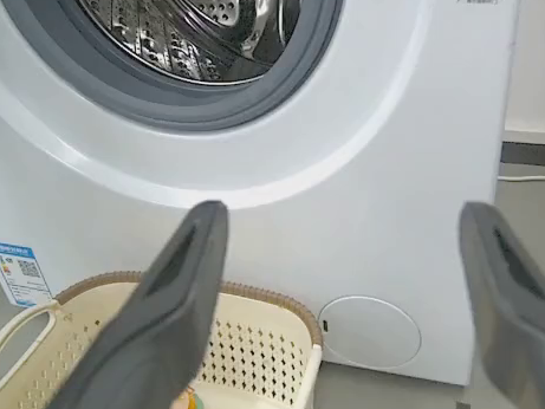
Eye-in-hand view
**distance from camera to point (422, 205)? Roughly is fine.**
approximately 20 inches

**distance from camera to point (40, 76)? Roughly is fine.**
approximately 23 inches

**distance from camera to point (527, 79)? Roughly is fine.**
approximately 37 inches

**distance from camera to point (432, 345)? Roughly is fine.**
approximately 24 inches

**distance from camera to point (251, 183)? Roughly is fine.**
approximately 23 inches

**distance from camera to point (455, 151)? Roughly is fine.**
approximately 18 inches

